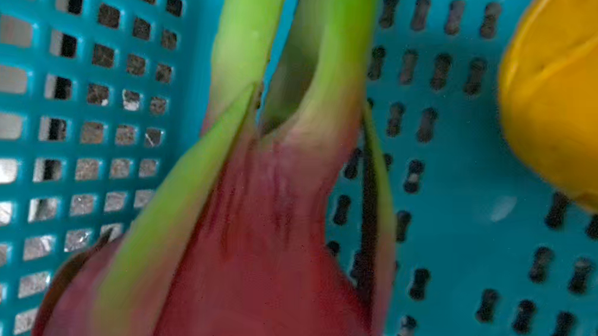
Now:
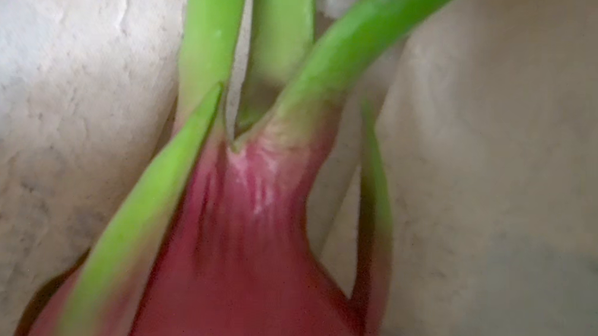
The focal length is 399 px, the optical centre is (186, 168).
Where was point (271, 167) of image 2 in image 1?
moved
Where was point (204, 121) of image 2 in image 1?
moved
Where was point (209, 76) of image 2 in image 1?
moved
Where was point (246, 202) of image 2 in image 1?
moved
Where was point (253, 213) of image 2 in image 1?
moved
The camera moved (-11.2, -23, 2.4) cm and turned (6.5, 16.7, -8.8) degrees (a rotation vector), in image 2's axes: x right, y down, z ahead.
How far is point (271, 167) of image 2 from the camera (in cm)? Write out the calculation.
Match in image 1: it moved, so can't triangulate
Depth by eye ≈ 7.9 cm
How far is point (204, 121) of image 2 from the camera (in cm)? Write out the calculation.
Match in image 1: it moved, so can't triangulate
Depth by eye ≈ 7.8 cm
